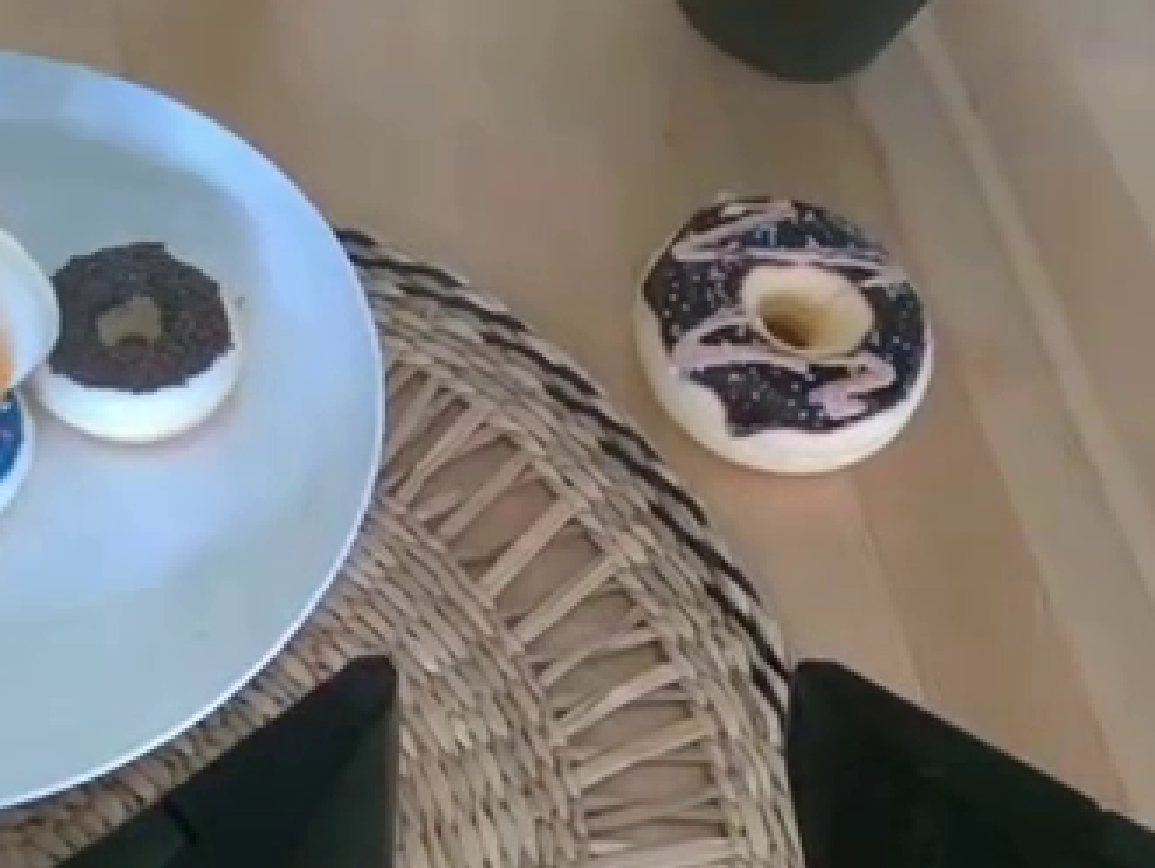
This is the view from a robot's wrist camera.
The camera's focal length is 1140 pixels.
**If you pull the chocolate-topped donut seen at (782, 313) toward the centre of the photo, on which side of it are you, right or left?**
left

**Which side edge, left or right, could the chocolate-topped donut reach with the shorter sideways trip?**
right

